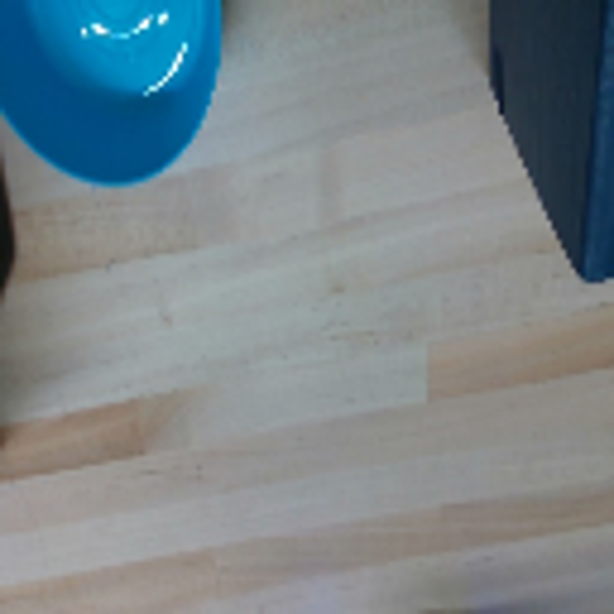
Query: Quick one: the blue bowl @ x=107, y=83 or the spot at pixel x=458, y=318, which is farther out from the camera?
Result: the spot at pixel x=458, y=318
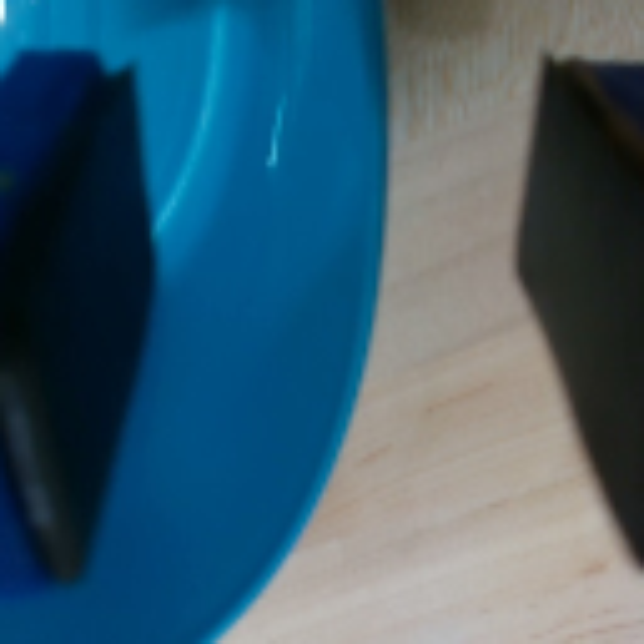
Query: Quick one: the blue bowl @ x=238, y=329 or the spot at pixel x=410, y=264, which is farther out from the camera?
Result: the spot at pixel x=410, y=264
